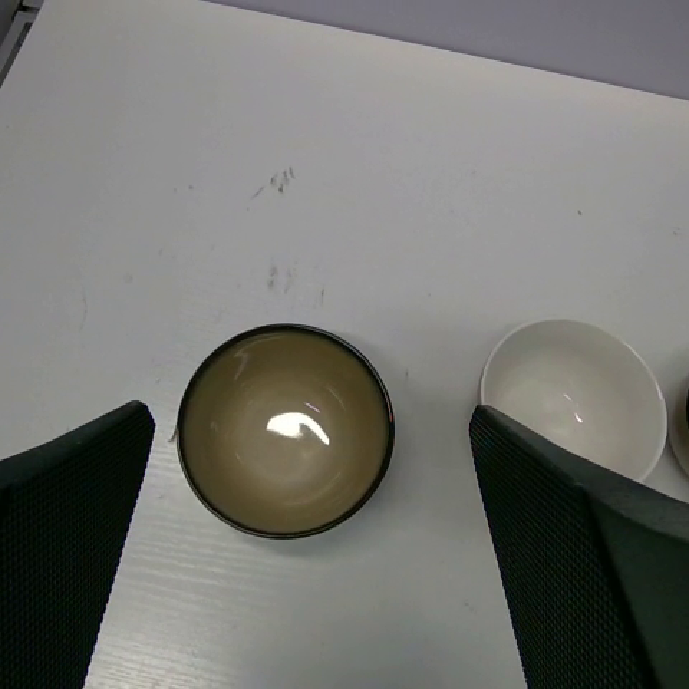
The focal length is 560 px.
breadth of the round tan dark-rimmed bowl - 122 mm
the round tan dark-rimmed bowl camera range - 371 mm
